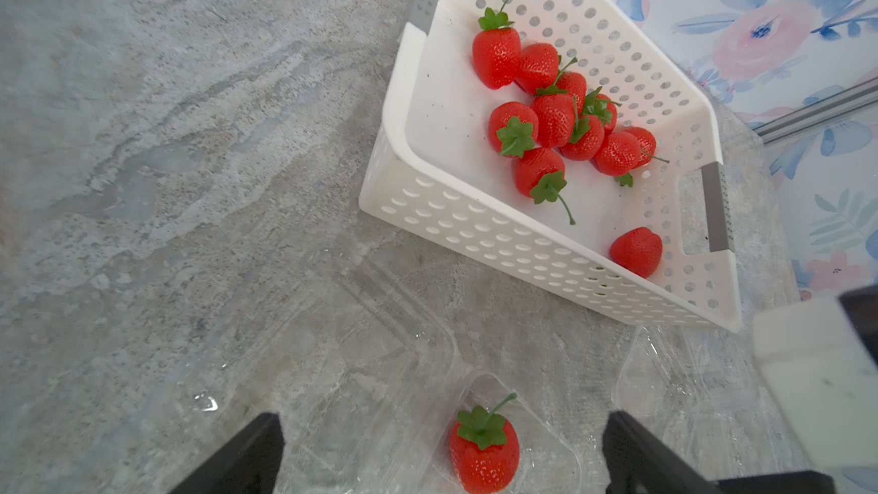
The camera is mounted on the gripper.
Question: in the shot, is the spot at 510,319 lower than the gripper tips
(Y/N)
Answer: N

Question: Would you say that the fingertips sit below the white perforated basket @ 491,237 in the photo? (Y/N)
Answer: Y

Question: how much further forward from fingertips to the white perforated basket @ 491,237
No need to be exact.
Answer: about 4in

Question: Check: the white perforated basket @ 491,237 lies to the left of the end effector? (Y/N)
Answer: N

